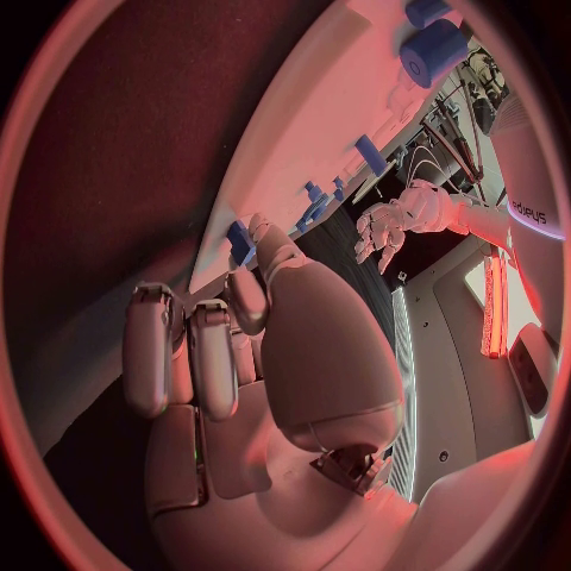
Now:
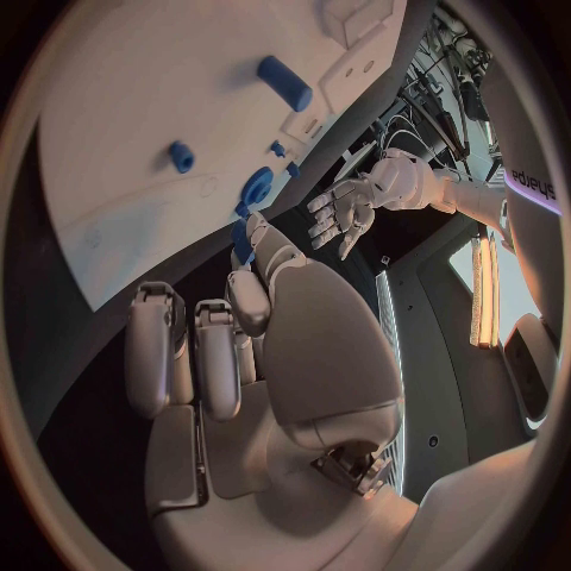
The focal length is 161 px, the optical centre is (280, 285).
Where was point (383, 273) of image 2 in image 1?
[400, 289]
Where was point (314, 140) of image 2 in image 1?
[357, 172]
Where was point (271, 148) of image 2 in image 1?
[334, 181]
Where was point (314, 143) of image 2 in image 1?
[356, 173]
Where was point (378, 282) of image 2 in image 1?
[395, 298]
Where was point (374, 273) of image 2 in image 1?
[390, 288]
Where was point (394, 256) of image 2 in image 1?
[411, 273]
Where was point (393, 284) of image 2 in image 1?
[409, 301]
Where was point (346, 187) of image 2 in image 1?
[382, 211]
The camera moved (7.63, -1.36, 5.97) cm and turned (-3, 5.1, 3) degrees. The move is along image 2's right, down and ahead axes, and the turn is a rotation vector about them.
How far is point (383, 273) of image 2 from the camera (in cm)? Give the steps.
Match in image 1: (400, 289)
Lens distortion: too large to triangulate
Depth by eye: about 293.7 cm
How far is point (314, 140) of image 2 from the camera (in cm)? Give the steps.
Match in image 1: (357, 172)
Lens distortion: too large to triangulate
Depth by eye: about 27.2 cm
